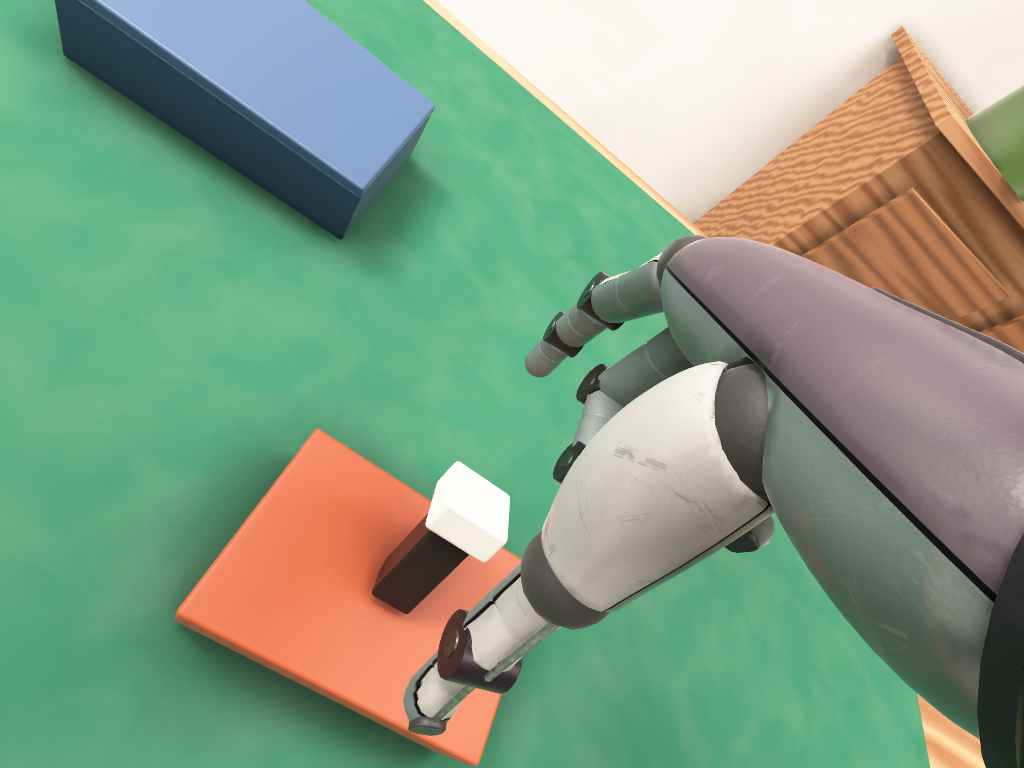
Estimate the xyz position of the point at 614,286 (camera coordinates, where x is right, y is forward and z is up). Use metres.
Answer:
(0.032, 0.156, 0.030)

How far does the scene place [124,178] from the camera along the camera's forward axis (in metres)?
0.28

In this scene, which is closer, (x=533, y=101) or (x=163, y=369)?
(x=163, y=369)

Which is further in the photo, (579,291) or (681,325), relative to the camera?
(579,291)

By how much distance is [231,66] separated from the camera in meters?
0.29

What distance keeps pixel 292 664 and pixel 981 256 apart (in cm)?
179.5

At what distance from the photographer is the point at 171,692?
20.8 centimetres

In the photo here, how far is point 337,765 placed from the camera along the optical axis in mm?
227

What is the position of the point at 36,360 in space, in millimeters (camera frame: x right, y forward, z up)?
(-216, 229, 11)

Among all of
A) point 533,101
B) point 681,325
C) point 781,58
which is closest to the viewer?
point 681,325

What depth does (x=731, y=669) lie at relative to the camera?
14.75 inches

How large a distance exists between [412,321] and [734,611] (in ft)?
1.11

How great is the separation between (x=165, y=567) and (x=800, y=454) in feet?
0.85

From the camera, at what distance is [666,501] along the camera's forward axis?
8.3cm

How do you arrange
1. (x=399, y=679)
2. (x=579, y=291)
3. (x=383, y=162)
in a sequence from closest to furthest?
(x=399, y=679) → (x=383, y=162) → (x=579, y=291)

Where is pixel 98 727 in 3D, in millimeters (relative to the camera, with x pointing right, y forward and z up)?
(-159, 193, -132)

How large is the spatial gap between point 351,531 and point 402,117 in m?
0.28

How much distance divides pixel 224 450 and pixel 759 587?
0.42 metres

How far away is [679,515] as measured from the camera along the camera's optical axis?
8.3 cm

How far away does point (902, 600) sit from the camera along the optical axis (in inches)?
2.12

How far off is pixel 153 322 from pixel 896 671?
0.31 m

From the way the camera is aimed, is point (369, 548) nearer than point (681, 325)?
No

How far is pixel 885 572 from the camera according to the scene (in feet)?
0.18
